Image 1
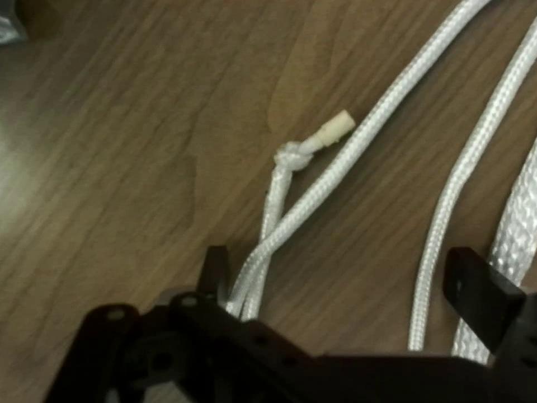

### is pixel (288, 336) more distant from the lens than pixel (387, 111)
Yes.

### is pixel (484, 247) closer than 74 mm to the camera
No.

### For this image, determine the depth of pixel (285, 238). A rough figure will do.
About 155 mm.

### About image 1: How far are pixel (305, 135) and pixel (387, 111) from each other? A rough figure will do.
About 29 mm.

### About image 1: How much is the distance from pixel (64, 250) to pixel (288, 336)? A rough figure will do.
About 97 mm.

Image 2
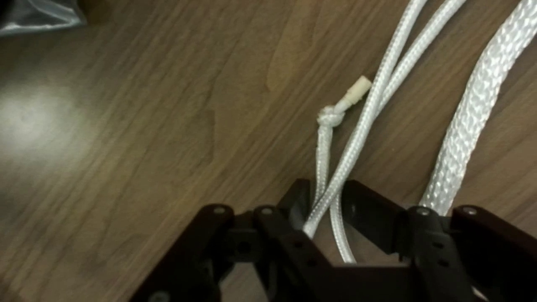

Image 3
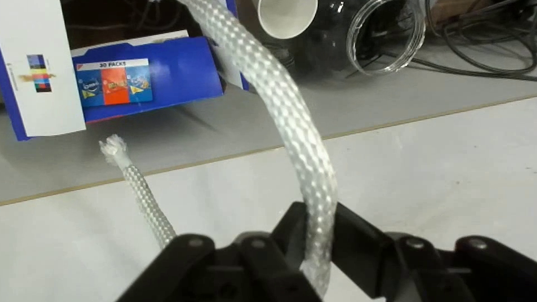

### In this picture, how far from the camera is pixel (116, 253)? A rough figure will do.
About 411 mm.

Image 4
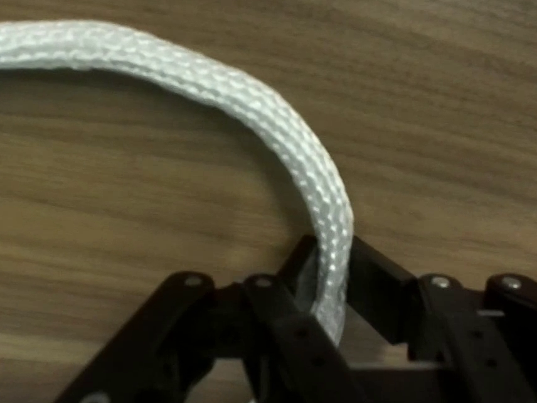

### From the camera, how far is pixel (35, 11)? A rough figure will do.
About 136 mm.

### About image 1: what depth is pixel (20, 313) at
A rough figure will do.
About 168 mm.

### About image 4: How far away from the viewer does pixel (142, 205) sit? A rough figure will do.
About 159 mm.

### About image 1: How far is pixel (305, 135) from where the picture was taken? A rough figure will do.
About 149 mm.

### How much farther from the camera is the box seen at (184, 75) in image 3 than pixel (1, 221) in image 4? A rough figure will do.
324 mm.

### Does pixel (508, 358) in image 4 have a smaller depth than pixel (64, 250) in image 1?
Yes.

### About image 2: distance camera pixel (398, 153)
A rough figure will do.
About 161 mm.

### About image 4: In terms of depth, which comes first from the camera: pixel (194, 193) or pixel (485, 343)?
Pixel (485, 343).

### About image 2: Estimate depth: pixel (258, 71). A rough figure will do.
About 148 mm.

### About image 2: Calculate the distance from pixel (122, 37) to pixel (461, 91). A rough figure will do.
About 165 mm.

